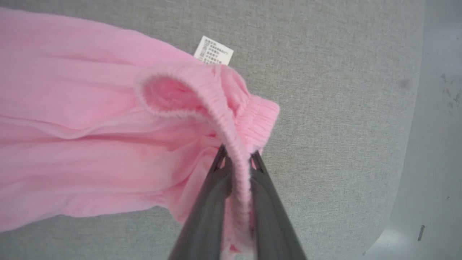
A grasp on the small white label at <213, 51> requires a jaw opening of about 1.8 centimetres.
